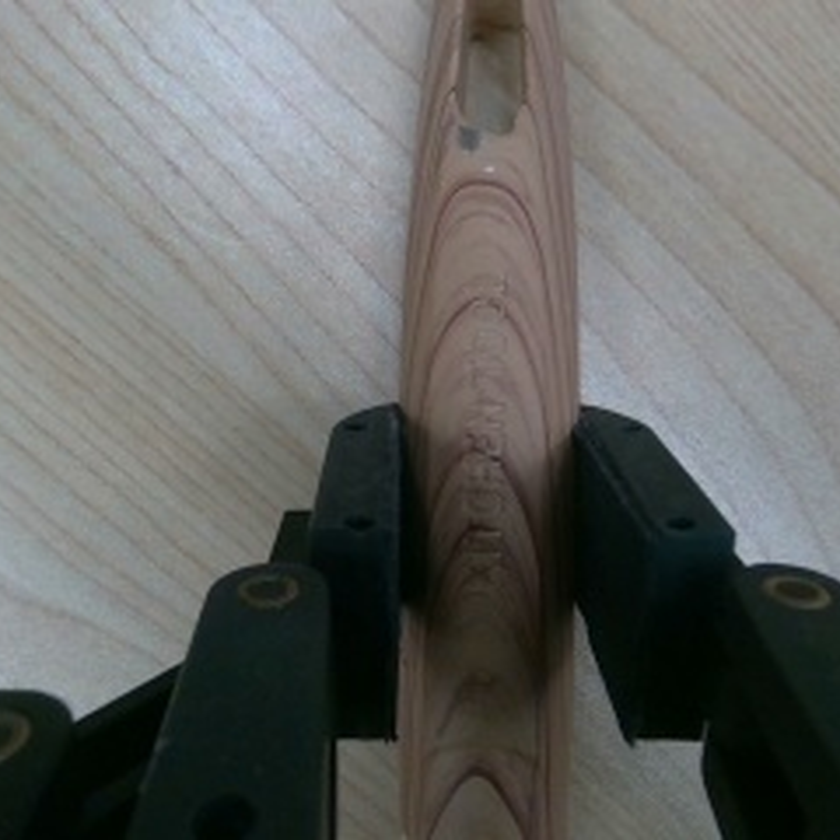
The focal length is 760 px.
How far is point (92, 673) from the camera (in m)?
0.112
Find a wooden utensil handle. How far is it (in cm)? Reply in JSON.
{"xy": [488, 400], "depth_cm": 8.8}
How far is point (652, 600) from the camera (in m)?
0.072
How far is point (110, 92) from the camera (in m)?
0.116
